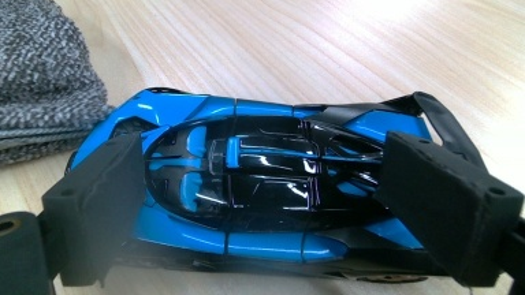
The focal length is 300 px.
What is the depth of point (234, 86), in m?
0.160
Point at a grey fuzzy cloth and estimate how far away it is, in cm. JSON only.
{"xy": [26, 105], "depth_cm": 11.3}
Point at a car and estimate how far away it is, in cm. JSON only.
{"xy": [260, 204], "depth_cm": 9.5}
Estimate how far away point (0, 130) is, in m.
0.109
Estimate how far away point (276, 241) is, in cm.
9.3
